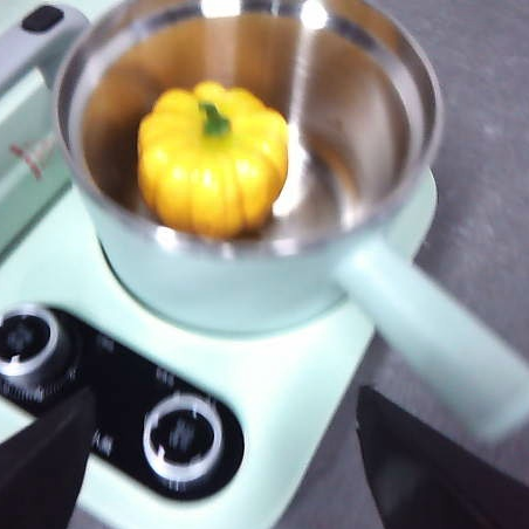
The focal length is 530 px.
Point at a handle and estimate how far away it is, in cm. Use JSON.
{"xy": [469, 368], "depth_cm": 18.3}
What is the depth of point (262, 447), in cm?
23.4
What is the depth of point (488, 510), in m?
0.07
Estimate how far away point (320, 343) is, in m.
0.26
